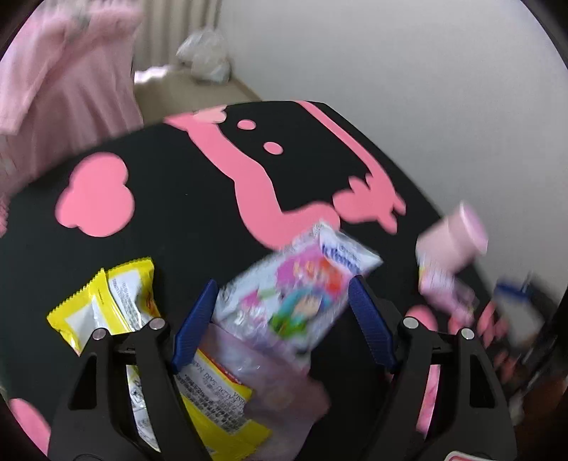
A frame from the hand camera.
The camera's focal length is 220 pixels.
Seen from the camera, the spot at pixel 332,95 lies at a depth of 74 cm.
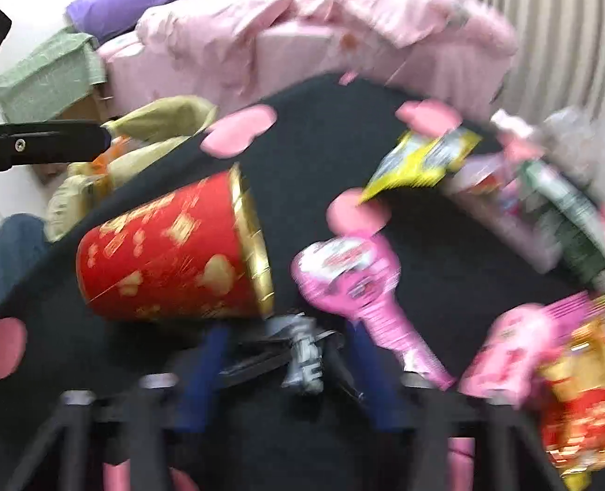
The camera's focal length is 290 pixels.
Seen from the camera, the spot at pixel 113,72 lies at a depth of 107 cm.
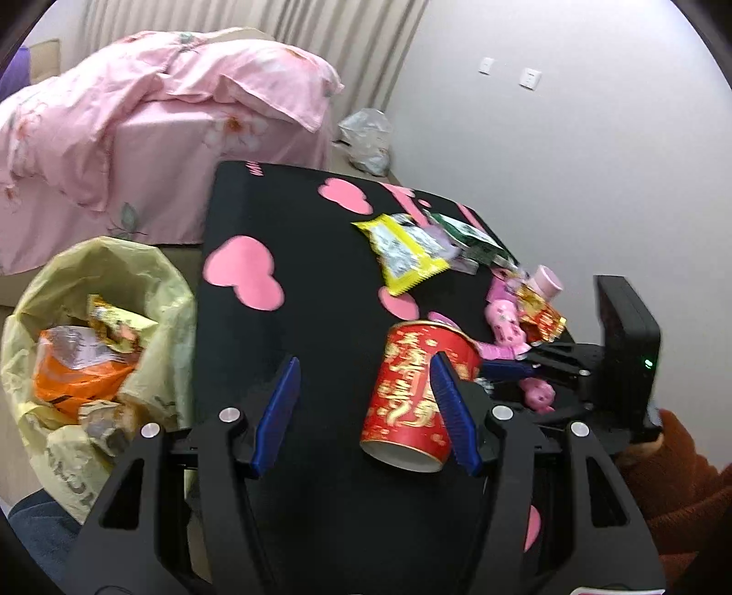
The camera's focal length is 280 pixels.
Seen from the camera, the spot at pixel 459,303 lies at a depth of 32 cm.
